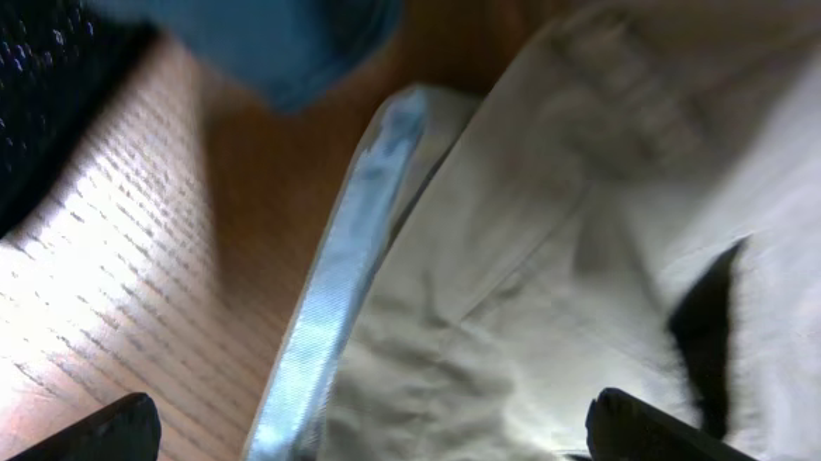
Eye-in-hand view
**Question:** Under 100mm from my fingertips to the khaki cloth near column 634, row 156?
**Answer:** No

